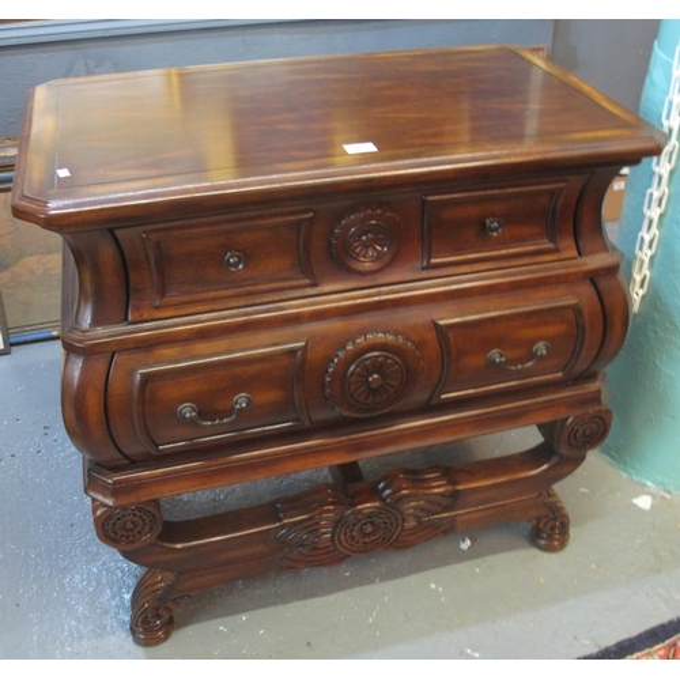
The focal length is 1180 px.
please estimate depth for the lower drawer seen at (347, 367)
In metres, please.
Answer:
Depth: 1.68m.
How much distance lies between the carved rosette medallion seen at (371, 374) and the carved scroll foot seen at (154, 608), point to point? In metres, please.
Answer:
They're about 0.55m apart.
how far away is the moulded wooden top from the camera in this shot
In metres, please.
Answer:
Somewhere near 1.69m.
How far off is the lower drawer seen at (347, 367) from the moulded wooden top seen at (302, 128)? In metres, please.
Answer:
Roughly 0.35m in a straight line.
